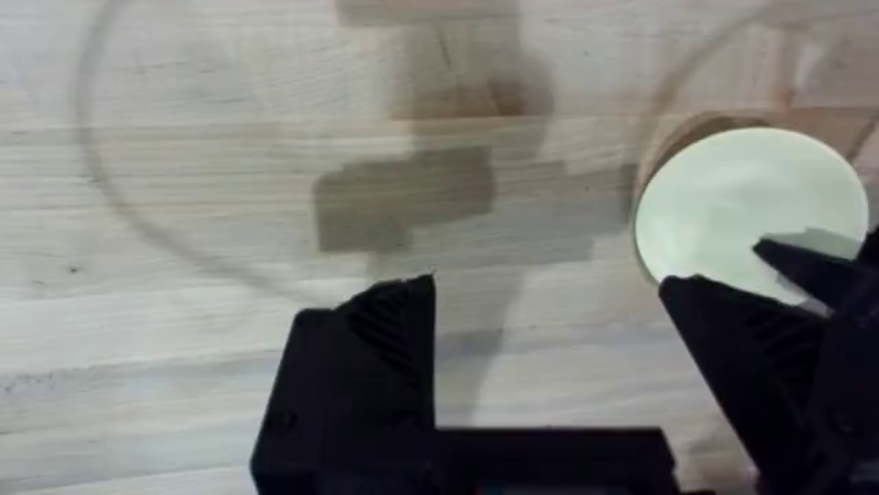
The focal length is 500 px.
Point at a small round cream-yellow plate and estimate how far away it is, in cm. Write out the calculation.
Position in the image: (758, 183)
Endpoints: (644, 192), (866, 230)
Apparent span = √((866 − 644)² + (230 − 192)²) = 225 px
Physical span ≈ 14.4 cm
Distance from the camera = focal length × physical span / apparent span = 500 × 14.4 / 225 = 32.0 cm
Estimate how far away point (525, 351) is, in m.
0.341
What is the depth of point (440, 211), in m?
0.292
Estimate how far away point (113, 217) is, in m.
0.266
